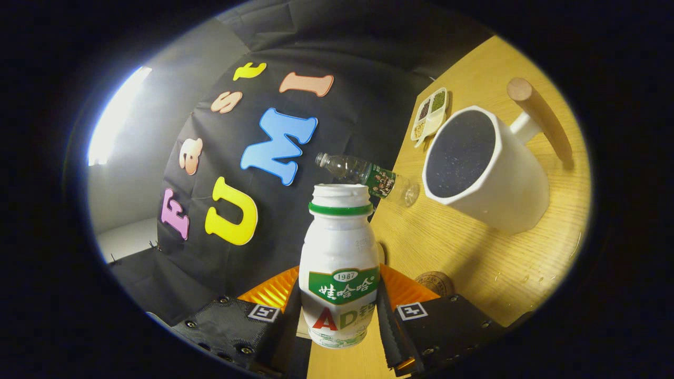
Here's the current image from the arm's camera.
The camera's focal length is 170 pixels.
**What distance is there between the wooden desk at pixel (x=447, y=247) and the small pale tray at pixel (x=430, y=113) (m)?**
0.427 m

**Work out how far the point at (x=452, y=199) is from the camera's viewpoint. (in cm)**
9.1 cm

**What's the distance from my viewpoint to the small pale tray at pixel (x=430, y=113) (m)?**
0.401 m

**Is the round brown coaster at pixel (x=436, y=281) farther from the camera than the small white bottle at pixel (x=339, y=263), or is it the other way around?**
The round brown coaster

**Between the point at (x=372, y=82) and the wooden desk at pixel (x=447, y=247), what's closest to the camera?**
The wooden desk at pixel (x=447, y=247)

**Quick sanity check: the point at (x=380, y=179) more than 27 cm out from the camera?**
Yep

